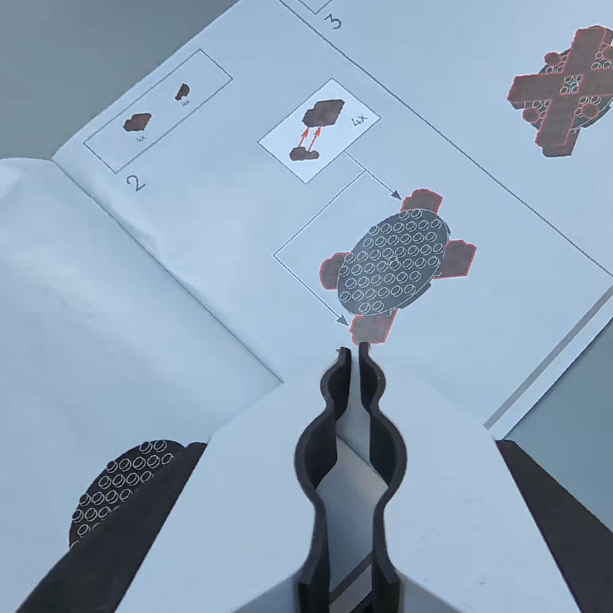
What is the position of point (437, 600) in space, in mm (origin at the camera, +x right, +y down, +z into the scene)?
(18, 40, 59)

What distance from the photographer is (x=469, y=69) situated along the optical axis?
19.0 cm

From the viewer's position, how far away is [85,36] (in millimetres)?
210

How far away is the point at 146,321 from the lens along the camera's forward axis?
0.537 feet

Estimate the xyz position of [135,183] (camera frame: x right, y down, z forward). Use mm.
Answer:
(-55, -38, 185)

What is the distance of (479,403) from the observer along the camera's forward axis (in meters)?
0.14

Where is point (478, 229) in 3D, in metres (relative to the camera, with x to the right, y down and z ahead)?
(0.060, -0.024, 0.166)

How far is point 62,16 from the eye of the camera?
21.4 centimetres

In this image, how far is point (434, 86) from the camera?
0.618 ft

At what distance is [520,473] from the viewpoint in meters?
0.08

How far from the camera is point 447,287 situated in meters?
0.16

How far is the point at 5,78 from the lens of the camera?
0.676ft
